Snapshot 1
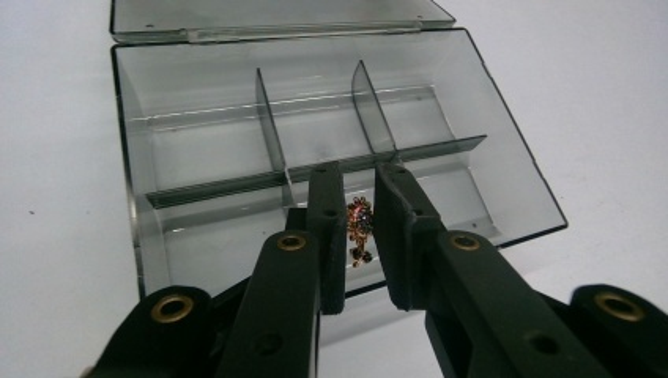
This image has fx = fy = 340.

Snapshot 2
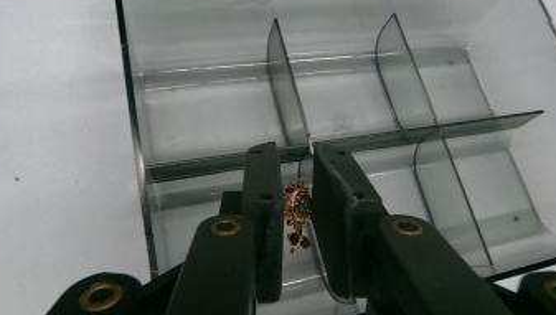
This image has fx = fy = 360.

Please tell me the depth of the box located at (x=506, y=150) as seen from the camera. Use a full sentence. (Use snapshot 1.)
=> The estimated depth of the box located at (x=506, y=150) from the camera is 183 mm.
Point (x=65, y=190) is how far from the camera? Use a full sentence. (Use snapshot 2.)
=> The distance from the camera to point (x=65, y=190) is 136 mm.
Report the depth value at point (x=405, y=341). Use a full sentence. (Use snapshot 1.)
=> Measured from the camera, point (x=405, y=341) is 167 mm away.
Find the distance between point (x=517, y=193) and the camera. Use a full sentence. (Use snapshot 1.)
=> Point (x=517, y=193) appears at a camera distance of 182 mm.
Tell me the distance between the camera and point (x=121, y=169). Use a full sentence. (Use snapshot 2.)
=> The distance between the lens and point (x=121, y=169) is 144 mm.
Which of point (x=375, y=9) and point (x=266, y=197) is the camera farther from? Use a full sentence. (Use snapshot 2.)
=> Of point (x=375, y=9) and point (x=266, y=197), the one farther from the camera is point (x=375, y=9).
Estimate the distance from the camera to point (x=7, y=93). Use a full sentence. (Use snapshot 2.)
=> Judging by eye, point (x=7, y=93) is 145 mm from the camera.
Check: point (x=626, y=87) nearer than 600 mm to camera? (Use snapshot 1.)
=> yes
